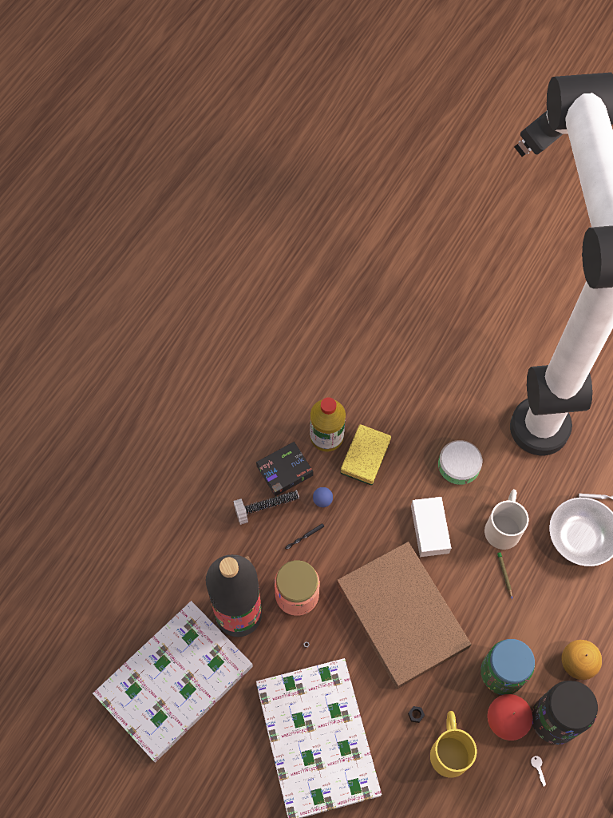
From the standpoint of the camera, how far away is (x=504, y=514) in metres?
2.135

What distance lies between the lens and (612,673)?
2.017m

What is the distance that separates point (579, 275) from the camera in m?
2.379

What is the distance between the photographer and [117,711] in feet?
6.426

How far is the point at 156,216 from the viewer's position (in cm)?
244.0

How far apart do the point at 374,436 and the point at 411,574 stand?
0.294 metres

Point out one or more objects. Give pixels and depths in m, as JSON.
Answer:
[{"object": "jar", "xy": [297, 588], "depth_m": 1.980}, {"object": "sponge", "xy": [365, 454], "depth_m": 2.171}]

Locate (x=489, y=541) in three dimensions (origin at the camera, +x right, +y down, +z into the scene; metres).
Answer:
(0.355, 0.256, 2.115)

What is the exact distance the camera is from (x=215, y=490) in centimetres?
216.6

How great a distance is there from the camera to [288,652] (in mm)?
2031

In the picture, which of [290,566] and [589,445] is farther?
[589,445]

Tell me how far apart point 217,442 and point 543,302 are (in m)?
0.765

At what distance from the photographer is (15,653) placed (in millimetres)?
2028

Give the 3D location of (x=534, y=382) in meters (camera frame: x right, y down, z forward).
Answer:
(0.425, -0.050, 2.035)

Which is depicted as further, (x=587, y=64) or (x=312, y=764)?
(x=587, y=64)

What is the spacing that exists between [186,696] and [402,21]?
1.696 m

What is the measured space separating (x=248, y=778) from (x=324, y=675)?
224 millimetres
